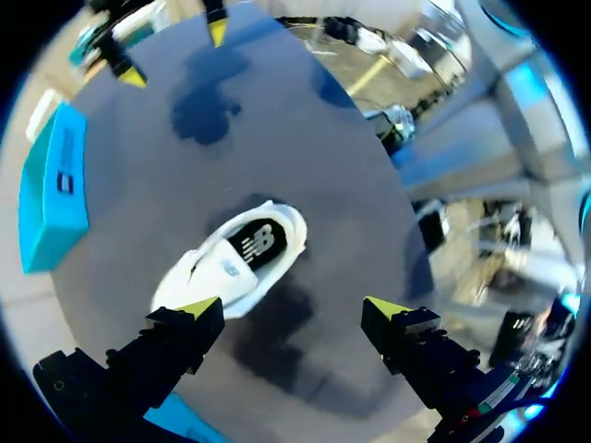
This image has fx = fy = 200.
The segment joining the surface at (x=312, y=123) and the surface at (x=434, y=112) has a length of 0.500 m.
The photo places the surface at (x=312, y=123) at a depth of 0.329 m.
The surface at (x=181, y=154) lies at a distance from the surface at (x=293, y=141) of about 0.204 m.
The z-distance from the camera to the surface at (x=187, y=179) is 0.291 m.
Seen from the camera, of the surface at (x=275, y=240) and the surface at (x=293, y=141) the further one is the surface at (x=293, y=141).
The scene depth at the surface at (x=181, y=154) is 0.292 m.
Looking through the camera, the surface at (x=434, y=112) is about 0.450 m away.
